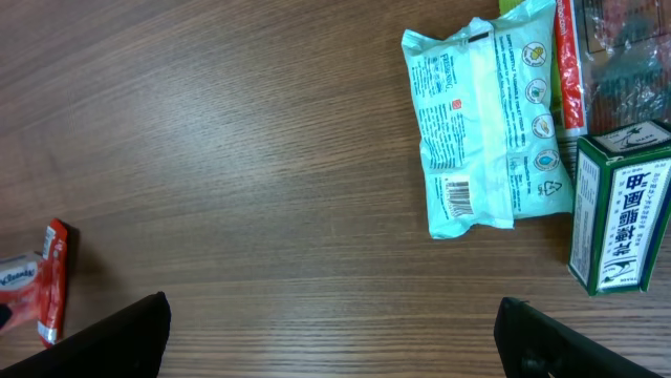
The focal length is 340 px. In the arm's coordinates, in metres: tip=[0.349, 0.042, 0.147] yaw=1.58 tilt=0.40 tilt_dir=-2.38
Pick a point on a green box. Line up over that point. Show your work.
Green box: pixel (621, 208)
Where the gripper would land: (394, 206)
Gap right in the image ≈ 0.112 m
Gap up in the image ≈ 0.017 m
Image right, in the arm's axes = (cos(yaw), sin(yaw)) = (cos(1.58), sin(1.58)) = (-0.009, 1.000)
Image up, in the arm's axes = (-sin(yaw), cos(yaw)) = (-1.000, -0.009)
Move = gap right × image right + gap up × image up = 0.112 × (-0.009, 1.000) + 0.017 × (-1.000, -0.009) = (-0.018, 0.112) m
New position = tip + move = (0.349, 0.042) + (-0.018, 0.112) = (0.331, 0.154) m
Length of the move = √((-0.018)² + 0.112²) = 0.113 m
Lined up before the move (within 0.02 m)? 0.113 ≥ 0.02, so no
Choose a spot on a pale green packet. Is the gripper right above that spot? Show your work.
Pale green packet: pixel (495, 172)
Where the gripper would land: (394, 206)
Gap right in the image ≈ 0.060 m
Gap up in the image ≈ 0.029 m
Image right, in the arm's axes = (cos(yaw), sin(yaw)) = (cos(1.58), sin(1.58)) = (-0.009, 1.000)
Image up, in the arm's axes = (-sin(yaw), cos(yaw)) = (-1.000, -0.009)
Move = gap right × image right + gap up × image up = 0.060 × (-0.009, 1.000) + 0.029 × (-1.000, -0.009) = (-0.030, 0.060) m
New position = tip + move = (0.349, 0.042) + (-0.030, 0.060) = (0.319, 0.102) m
Length of the move = √((-0.030)² + 0.060²) = 0.067 m
Lined up (within 0.02 m)? 0.067 ≥ 0.02, so no
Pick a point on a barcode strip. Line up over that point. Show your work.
Barcode strip: pixel (457, 193)
Where the gripper would land: (394, 206)
Gap right in the image ≈ 0.041 m
Gap up in the image ≈ 0.016 m
Image right, in the arm's axes = (cos(yaw), sin(yaw)) = (cos(1.58), sin(1.58)) = (-0.009, 1.000)
Image up, in the arm's axes = (-sin(yaw), cos(yaw)) = (-1.000, -0.009)
Move = gap right × image right + gap up × image up = 0.041 × (-0.009, 1.000) + 0.016 × (-1.000, -0.009) = (-0.016, 0.041) m
New position = tip + move = (0.349, 0.042) + (-0.016, 0.041) = (0.333, 0.083) m
Length of the move = √((-0.016)² + 0.041²) = 0.044 m
Lined up before the move (within 0.02 m)? 0.044 ≥ 0.02, so no
